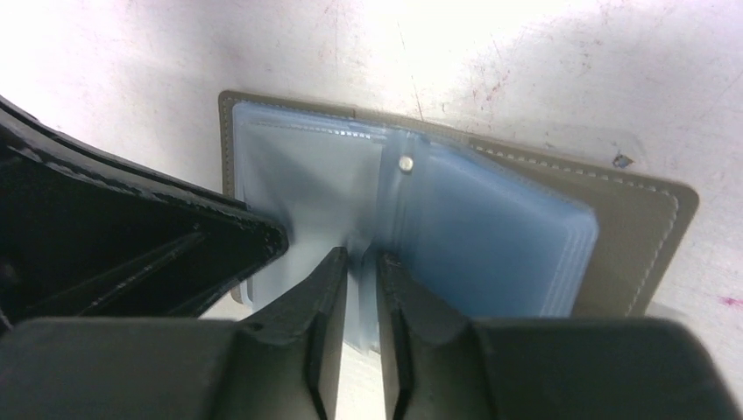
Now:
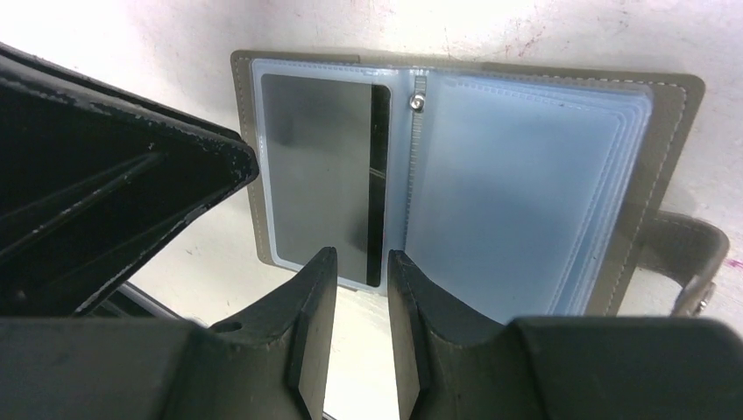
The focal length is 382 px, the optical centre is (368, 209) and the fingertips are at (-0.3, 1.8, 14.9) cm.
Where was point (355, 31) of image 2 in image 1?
[324, 82]
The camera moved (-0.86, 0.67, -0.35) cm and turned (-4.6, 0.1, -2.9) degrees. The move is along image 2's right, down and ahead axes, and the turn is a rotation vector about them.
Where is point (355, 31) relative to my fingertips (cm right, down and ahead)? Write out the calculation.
In image 1: (324, 82)
Lens distortion: small
With the camera's turn undone = (324, 82) rotated by (4.6, -0.1, 2.9) degrees = (329, 45)
Disparity in x = 329 - 355 = -26 px
Pixels from centre = 329 - 368 = -39 px
Depth = (focal length * move right - pixels from centre * move ahead) / disparity = (382 * (-0.86) - (-39) * (-0.35)) / (-26) = (-328.52 - 13.65) / (-26) = -342.17 / (-26) = 13.2 cm
Right of the camera = (x - centre x) * depth / focal length = (355 - 368) * 13.2 / 382 = -0.4 cm
Down from the camera = (y - centre y) * depth / focal length = (31 - 209) * 13.2 / 382 = -6.2 cm
From the fingertips = (right, down, depth) - fingertips = (-0.4, -6.2, 13.2) - (-0.3, 1.8, 14.9) = (-0.1, -8.0, -1.7) cm
Would closing now pinch that exact spot? no
